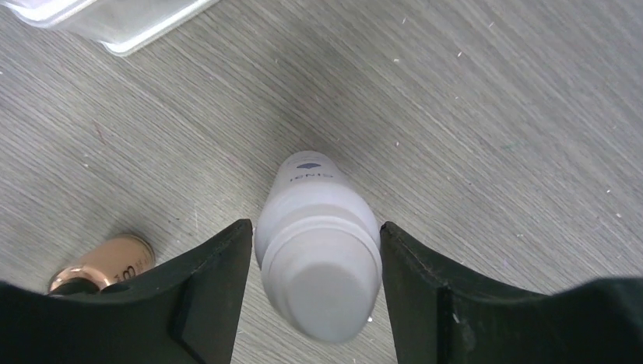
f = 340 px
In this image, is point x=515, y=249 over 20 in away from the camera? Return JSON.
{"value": false}
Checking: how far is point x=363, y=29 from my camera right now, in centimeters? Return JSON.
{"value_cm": 21.6}
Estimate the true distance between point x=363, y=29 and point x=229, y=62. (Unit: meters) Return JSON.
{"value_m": 0.089}
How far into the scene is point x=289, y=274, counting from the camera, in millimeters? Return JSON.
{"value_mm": 87}
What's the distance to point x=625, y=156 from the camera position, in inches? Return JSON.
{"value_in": 9.6}
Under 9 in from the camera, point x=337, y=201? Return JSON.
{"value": true}
